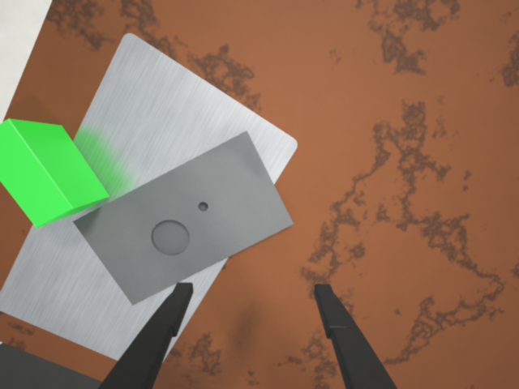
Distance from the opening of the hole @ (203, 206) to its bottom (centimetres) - 0.7 centimeters
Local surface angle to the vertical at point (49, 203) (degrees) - 90°
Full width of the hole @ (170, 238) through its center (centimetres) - 4.4 centimeters
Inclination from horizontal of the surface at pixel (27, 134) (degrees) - 90°
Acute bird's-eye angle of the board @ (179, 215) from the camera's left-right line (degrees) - 27°
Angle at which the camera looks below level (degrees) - 79°
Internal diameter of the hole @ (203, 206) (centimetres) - 1.1 centimeters
